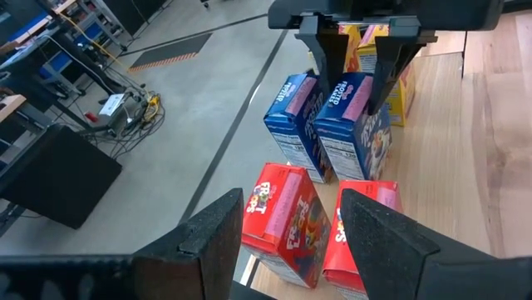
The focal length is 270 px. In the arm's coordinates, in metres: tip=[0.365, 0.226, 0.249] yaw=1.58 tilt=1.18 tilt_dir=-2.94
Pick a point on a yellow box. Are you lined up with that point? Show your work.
Yellow box: pixel (400, 98)
Where the gripper would land if lowered vertically: (344, 271)
Gap right in the picture ≈ 0.094 m
Gap up in the picture ≈ 0.207 m
Picture right, in the arm's axes = (cos(yaw), sin(yaw)) = (cos(1.58), sin(1.58)) = (-0.009, 1.000)
Picture up, in the arm's axes = (-sin(yaw), cos(yaw)) = (-1.000, -0.009)
Move = gap right × picture right + gap up × picture up = 0.094 × (-0.009, 1.000) + 0.207 × (-1.000, -0.009) = (-0.208, 0.092) m
Goal = tip + move = (0.365, 0.226) + (-0.208, 0.092) = (0.157, 0.318) m
Length of the move = √((-0.208)² + 0.092²) = 0.227 m
Lined up (within 0.02 m)? 0.227 ≥ 0.02, so no
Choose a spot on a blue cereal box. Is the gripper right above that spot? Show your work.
Blue cereal box: pixel (353, 132)
Where the gripper would land if lowered vertically: (344, 271)
Gap right in the picture ≈ 0.031 m
Gap up in the picture ≈ 0.116 m
Picture right, in the arm's axes = (cos(yaw), sin(yaw)) = (cos(1.58), sin(1.58)) = (-0.009, 1.000)
Picture up, in the arm's axes = (-sin(yaw), cos(yaw)) = (-1.000, -0.009)
Move = gap right × picture right + gap up × picture up = 0.031 × (-0.009, 1.000) + 0.116 × (-1.000, -0.009) = (-0.116, 0.030) m
Goal = tip + move = (0.365, 0.226) + (-0.116, 0.030) = (0.249, 0.256) m
Length of the move = √((-0.116)² + 0.030²) = 0.120 m
Lined up (within 0.02 m)? 0.120 ≥ 0.02, so no
